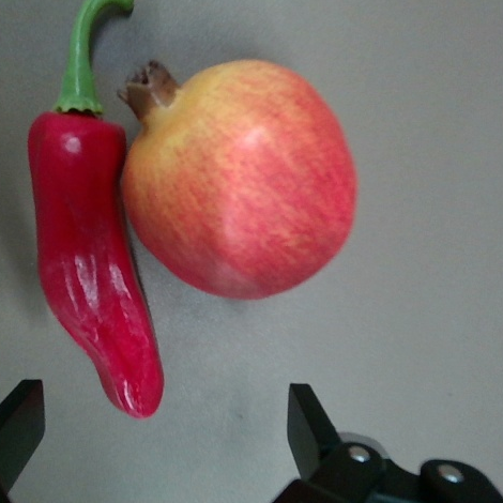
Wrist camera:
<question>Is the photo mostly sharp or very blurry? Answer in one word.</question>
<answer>Sharp</answer>
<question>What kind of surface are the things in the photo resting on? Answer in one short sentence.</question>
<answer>They are resting on a plain, smooth grey surface.</answer>
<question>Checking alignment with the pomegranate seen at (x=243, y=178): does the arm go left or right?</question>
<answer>Right</answer>
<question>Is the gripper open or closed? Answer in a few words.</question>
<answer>The gripper is open.</answer>
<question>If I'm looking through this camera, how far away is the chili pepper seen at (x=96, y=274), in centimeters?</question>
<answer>14.8 centimeters</answer>
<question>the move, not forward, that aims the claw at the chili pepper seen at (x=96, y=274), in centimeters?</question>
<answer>Left: 2.4 centimeters, up: 5.5 centimeters</answer>
